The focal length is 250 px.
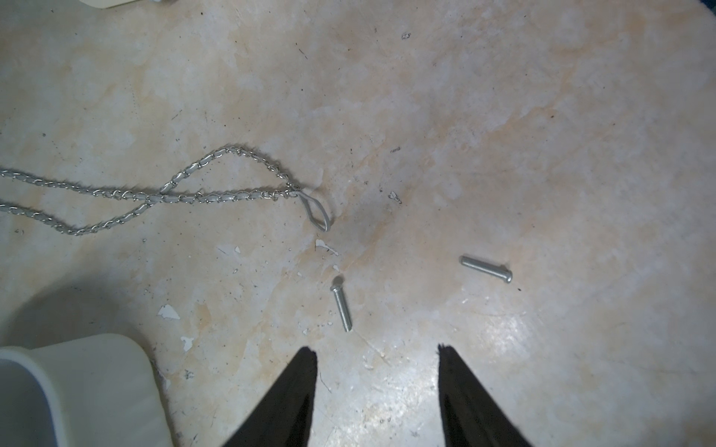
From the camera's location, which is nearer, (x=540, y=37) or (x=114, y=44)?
(x=540, y=37)

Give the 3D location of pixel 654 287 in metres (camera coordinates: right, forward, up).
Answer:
(0.187, 0.162, -0.042)

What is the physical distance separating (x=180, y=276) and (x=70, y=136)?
0.17 m

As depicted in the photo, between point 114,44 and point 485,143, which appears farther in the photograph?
point 114,44

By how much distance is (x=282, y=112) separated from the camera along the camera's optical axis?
20.8cm

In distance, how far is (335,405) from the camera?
0.608 ft

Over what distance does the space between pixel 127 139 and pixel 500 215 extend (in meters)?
0.32

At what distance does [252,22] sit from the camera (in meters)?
0.22

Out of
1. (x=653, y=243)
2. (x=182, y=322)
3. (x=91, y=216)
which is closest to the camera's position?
(x=653, y=243)

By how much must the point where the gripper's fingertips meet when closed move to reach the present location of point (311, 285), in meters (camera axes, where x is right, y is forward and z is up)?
(-0.042, 0.099, 0.003)

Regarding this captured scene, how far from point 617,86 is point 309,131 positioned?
0.733 feet

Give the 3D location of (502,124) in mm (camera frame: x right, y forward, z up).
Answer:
(99, 183, 64)

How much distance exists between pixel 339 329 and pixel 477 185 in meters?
0.14

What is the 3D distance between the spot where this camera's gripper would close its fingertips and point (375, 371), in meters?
0.10

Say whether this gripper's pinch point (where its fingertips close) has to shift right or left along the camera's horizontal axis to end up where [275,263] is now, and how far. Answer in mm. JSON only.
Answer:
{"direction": "left", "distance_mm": 73}

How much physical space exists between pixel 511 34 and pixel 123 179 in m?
0.34

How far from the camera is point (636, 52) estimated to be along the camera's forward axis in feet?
0.57

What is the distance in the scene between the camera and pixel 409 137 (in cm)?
19.2

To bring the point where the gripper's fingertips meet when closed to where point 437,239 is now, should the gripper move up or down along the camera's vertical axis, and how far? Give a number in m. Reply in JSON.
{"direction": "up", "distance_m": 0.037}

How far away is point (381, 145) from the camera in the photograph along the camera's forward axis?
195 millimetres

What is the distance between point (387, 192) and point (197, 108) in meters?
0.18

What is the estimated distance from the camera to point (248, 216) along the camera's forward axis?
0.676 feet

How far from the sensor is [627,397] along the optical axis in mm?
160

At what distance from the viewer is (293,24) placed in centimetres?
21.3

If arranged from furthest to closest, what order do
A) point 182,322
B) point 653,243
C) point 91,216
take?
1. point 91,216
2. point 182,322
3. point 653,243

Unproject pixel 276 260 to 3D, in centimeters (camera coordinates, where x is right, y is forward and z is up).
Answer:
(-7.1, 20.0, -3.1)
